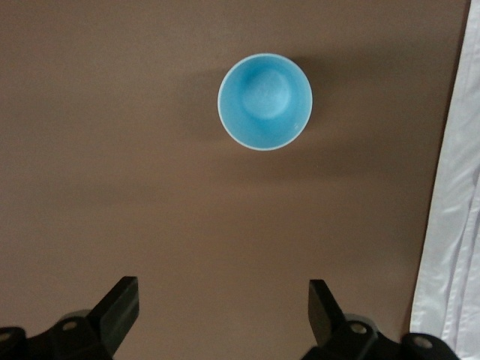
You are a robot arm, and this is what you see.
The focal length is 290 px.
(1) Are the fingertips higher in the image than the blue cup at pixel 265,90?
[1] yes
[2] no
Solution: 2
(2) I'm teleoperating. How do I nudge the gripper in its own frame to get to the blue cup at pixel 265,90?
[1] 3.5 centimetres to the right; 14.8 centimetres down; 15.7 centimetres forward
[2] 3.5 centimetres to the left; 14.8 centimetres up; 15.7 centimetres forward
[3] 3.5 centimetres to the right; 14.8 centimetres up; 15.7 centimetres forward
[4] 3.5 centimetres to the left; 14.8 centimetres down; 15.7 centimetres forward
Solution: 3
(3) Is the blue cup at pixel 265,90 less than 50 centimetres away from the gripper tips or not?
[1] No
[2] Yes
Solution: 2
